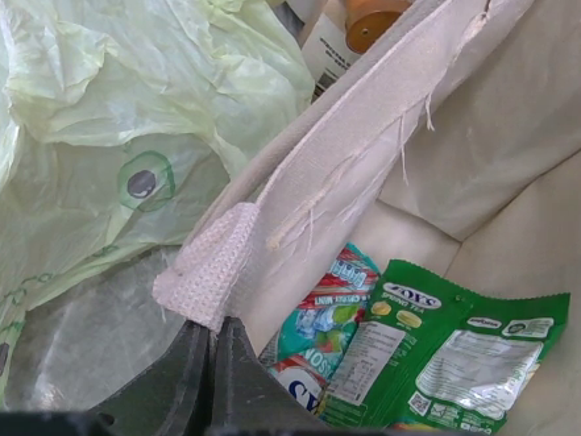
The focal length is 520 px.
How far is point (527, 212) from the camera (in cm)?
39.7
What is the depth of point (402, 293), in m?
0.373
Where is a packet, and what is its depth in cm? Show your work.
Location: (442, 356)
Endpoints: (354, 340), (532, 376)
Apparent size = √((532 - 354)² + (376 - 340)²) = 182 px
Real size ≈ 11.0 cm
Distance = focal length × real size / apparent size = 520 × 11.0 / 182 = 31.4 cm
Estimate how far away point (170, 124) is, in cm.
32.1
